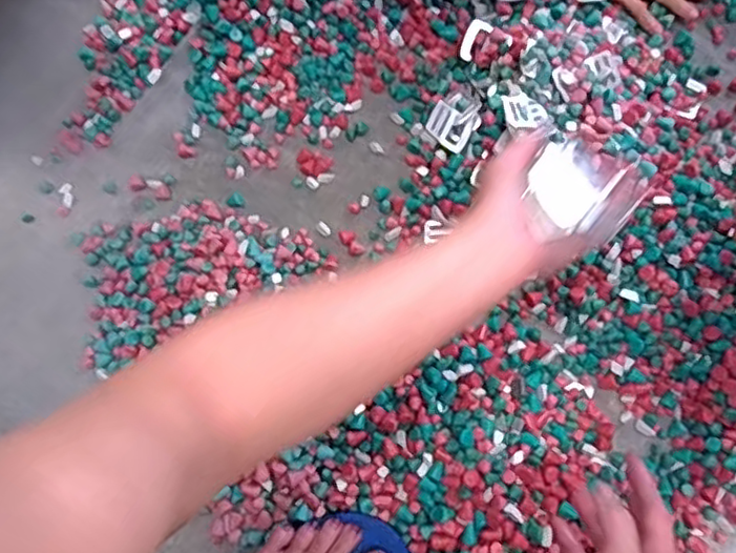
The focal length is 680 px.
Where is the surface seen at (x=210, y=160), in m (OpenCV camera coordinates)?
(-0.157, -0.117, 0.693)

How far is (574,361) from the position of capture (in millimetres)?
613

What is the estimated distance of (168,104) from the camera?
2.325 ft

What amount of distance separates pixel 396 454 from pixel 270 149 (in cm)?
32.1

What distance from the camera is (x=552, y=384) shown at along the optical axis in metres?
0.607

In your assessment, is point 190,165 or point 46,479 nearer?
point 46,479

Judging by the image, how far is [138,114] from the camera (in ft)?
2.336

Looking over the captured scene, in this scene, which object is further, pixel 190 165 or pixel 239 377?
pixel 190 165

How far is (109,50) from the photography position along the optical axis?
72.1 cm

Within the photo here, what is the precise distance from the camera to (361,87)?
688 mm

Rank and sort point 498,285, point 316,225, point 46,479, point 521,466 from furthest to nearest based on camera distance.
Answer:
point 316,225 → point 521,466 → point 498,285 → point 46,479

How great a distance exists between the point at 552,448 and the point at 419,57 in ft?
1.324

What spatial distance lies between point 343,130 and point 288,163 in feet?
0.213

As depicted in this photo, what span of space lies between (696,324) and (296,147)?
1.357 ft

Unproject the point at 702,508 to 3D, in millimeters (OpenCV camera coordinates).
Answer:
(293, 202, 580)

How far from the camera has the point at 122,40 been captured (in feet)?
2.351

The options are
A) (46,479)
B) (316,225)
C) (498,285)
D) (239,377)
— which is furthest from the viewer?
(316,225)

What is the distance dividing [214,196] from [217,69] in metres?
0.132

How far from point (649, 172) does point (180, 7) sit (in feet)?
1.619

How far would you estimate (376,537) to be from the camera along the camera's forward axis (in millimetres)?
585

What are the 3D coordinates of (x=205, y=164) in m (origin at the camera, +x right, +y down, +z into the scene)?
(-0.162, -0.113, 0.694)

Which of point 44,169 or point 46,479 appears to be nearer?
point 46,479

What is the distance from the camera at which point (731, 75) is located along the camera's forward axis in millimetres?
662
